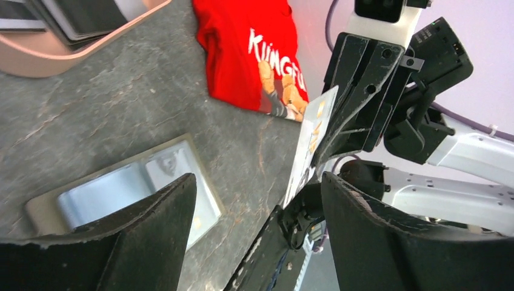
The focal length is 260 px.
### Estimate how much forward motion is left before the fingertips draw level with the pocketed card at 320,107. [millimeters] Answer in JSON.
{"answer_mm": 47}

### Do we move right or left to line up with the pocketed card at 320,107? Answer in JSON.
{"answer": "right"}

